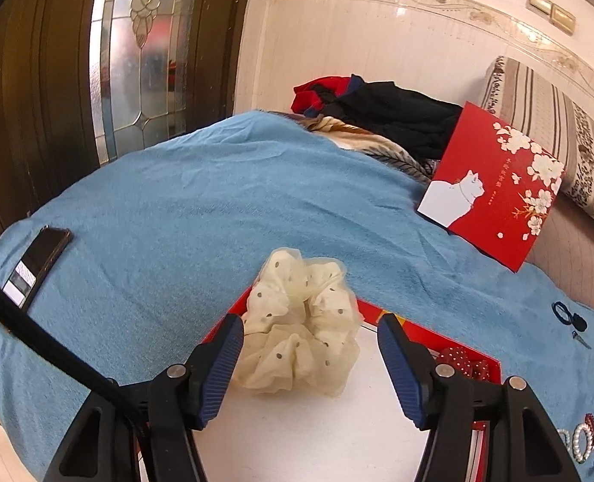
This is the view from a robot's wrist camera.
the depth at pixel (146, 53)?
Close to 58 centimetres.
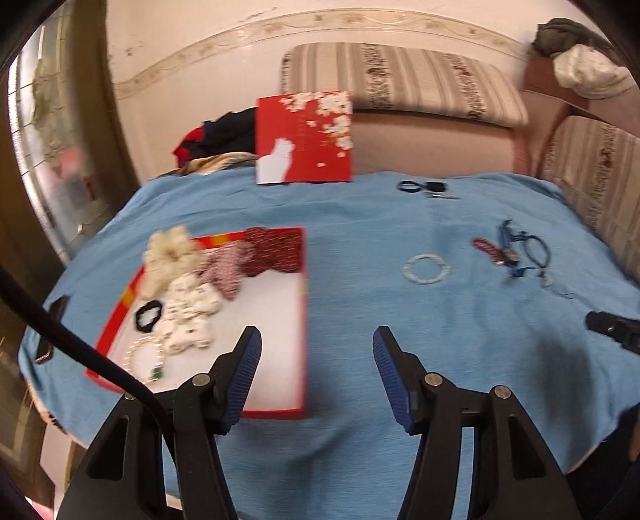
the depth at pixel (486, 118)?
Close to 48 centimetres.
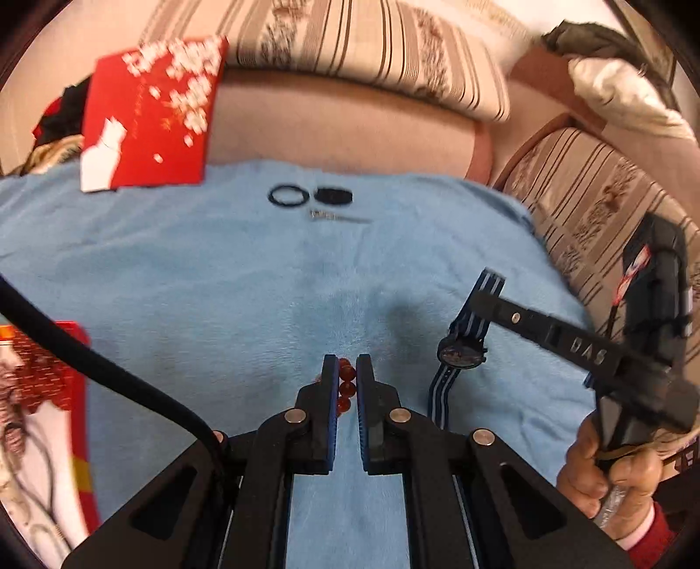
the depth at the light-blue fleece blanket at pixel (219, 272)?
Close to 25 centimetres.
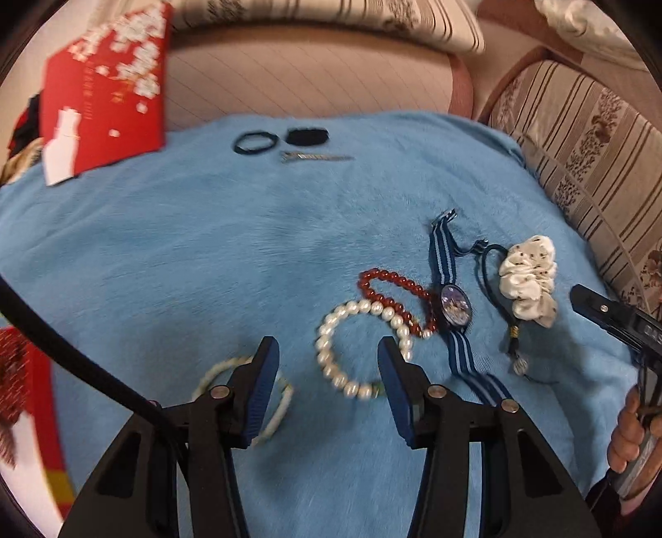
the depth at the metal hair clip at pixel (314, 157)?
Close to 27 centimetres.
